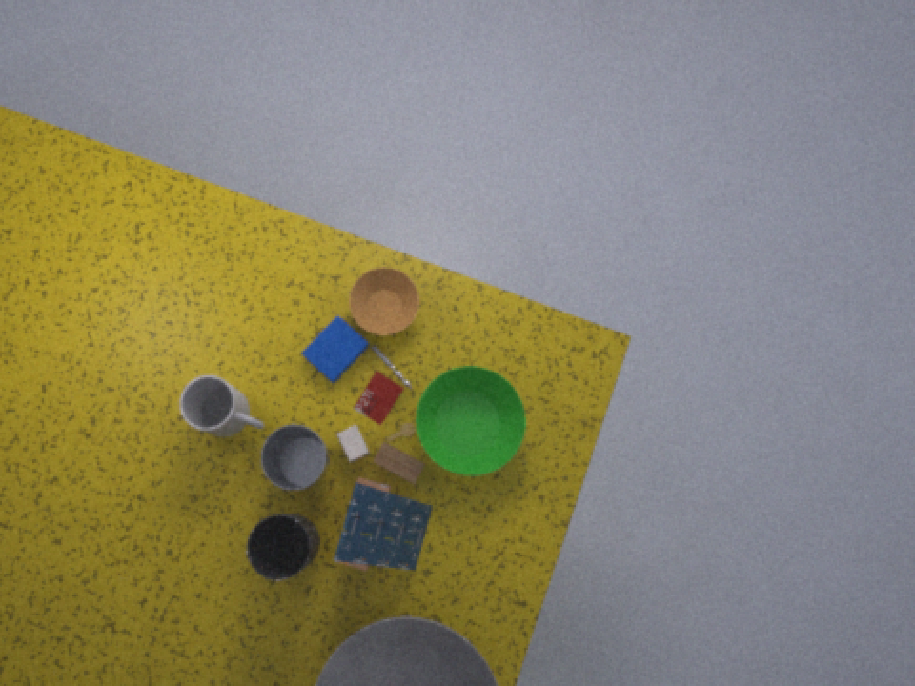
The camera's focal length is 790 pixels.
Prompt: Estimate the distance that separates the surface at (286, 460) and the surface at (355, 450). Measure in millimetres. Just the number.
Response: 108

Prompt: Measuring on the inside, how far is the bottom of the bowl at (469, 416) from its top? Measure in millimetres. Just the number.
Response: 53

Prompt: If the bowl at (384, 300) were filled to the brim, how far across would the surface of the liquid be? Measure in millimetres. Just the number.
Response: 103

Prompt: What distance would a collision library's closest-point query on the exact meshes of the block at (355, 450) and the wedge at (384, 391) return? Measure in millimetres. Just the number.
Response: 21

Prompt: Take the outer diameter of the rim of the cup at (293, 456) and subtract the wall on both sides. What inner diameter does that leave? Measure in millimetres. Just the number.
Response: 84

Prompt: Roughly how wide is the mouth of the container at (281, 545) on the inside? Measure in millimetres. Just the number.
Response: 80

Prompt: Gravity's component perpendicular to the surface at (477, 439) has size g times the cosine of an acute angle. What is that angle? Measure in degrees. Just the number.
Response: 0

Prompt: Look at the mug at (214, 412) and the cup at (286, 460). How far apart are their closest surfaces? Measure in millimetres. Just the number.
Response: 30

